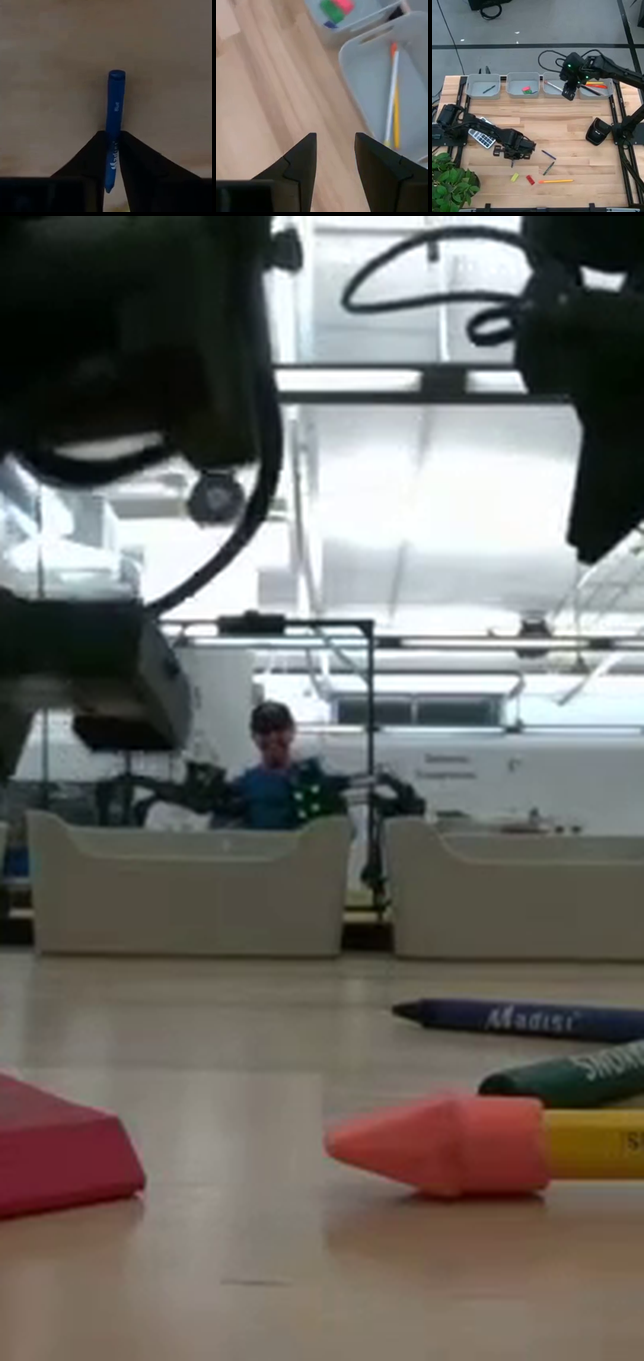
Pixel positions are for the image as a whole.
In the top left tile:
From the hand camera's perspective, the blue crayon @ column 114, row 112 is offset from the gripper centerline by 2.1 cm up.
